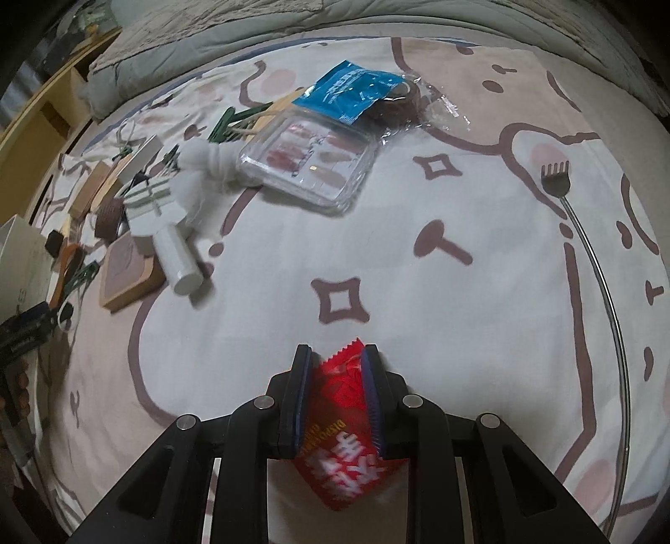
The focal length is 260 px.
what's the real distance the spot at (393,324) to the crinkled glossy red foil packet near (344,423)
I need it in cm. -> 5.1 cm
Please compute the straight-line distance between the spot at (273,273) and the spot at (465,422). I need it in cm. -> ~11.5 cm
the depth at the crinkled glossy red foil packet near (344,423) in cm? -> Roughly 10.2 cm.
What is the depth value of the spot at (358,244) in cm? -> Approximately 13.5 cm.
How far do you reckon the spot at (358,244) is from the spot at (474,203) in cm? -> approx 7.5 cm
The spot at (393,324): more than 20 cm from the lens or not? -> No
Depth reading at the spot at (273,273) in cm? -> Roughly 13.7 cm.
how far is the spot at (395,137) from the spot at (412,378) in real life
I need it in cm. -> My estimate is 15.8 cm.
